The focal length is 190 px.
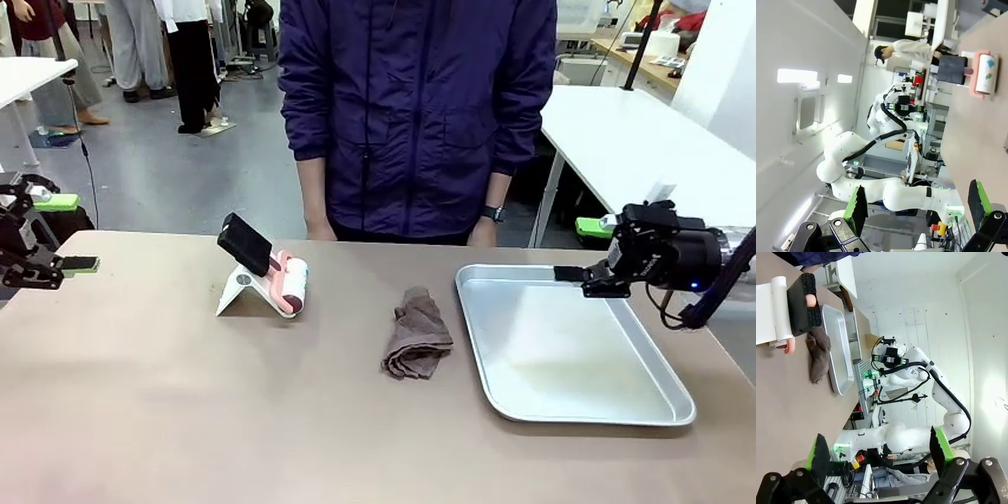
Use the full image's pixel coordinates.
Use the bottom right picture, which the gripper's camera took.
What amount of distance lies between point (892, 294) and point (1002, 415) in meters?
3.06

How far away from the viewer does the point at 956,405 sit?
0.90 m

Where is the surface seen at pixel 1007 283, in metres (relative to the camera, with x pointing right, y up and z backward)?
(1.631, 1.247, -1.869)

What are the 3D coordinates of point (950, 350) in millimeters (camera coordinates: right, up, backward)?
(1407, 565, -3707)

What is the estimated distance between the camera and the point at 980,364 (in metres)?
3.18

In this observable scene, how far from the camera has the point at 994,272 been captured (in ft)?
6.82

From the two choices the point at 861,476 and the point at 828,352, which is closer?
the point at 828,352

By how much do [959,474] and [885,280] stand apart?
4094 mm

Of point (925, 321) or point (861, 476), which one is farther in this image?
point (925, 321)

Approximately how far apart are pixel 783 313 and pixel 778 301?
23 millimetres

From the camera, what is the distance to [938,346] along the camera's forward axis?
372.8 centimetres

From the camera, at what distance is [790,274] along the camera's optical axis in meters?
0.44

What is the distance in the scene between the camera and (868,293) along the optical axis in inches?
145.83

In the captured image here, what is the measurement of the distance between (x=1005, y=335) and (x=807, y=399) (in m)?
2.71

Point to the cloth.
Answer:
(817, 354)

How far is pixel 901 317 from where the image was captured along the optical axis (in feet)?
12.23

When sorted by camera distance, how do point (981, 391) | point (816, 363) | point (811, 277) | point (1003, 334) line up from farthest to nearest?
point (981, 391)
point (1003, 334)
point (816, 363)
point (811, 277)

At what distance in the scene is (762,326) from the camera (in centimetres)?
25.7
